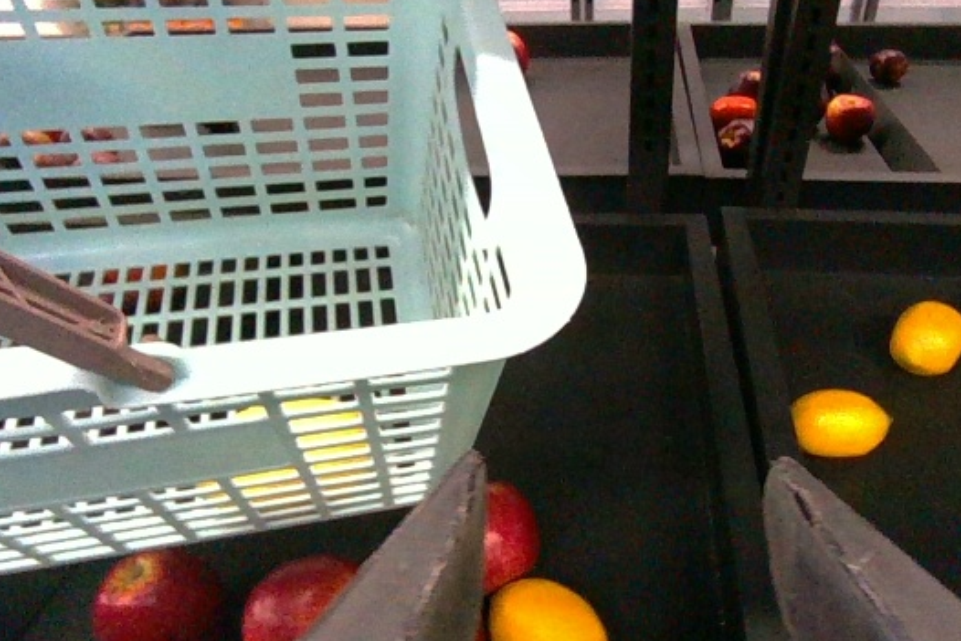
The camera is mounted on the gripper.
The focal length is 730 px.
the stray yellow fruit seen at (x=549, y=636) distance from fingertips (cm): 38
